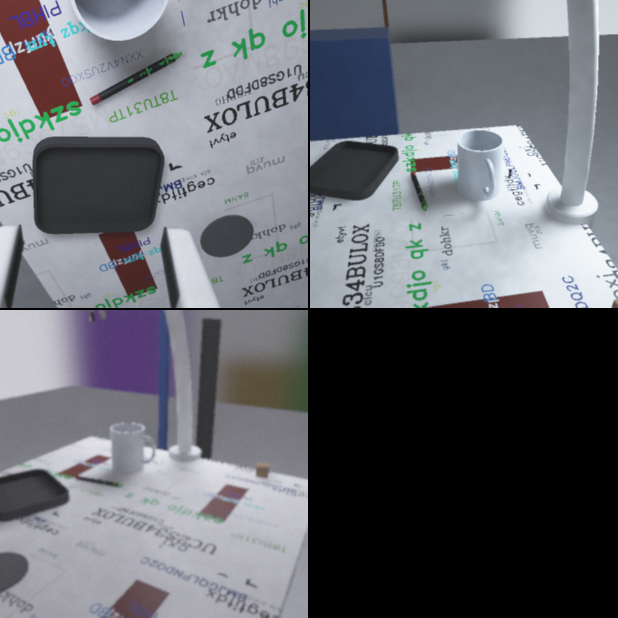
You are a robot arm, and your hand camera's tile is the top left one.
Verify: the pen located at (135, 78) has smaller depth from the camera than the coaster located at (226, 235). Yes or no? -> yes
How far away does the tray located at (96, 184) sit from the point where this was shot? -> roughly 52 cm
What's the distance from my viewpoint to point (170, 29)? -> roughly 44 cm
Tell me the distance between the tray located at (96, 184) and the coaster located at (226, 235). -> roughly 25 cm
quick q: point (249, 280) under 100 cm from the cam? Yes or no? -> yes
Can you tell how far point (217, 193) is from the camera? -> roughly 59 cm
